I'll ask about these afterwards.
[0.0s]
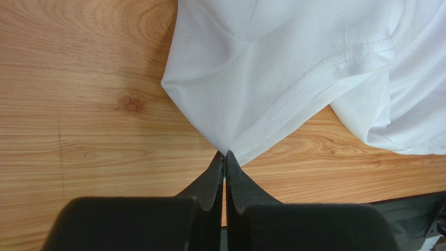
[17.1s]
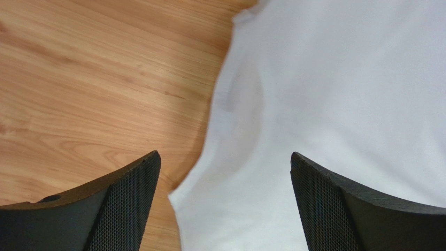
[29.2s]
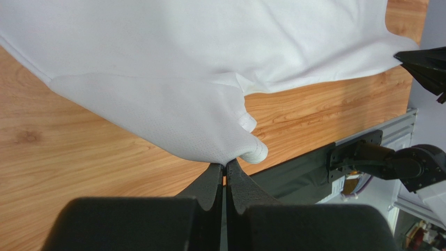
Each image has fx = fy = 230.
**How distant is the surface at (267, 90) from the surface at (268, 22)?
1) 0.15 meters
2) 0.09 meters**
2

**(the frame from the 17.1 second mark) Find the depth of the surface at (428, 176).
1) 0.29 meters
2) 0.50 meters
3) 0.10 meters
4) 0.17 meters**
1

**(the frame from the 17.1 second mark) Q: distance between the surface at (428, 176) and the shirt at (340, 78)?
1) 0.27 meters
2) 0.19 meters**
2

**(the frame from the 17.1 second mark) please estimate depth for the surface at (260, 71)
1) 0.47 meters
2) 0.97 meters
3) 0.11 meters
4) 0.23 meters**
4

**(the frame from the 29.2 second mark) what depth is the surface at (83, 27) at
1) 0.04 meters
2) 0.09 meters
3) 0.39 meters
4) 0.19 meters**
4

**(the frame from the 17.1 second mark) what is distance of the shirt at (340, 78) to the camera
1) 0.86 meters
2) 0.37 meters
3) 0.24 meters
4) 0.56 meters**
3

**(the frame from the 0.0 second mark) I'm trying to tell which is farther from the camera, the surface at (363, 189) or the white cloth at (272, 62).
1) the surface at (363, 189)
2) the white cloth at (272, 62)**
1

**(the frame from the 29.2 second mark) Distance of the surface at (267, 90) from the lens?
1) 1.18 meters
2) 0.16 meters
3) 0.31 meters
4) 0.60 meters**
3

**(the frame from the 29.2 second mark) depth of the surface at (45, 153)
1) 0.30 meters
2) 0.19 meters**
2

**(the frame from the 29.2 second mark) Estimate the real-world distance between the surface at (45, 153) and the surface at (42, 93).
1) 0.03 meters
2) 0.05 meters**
2

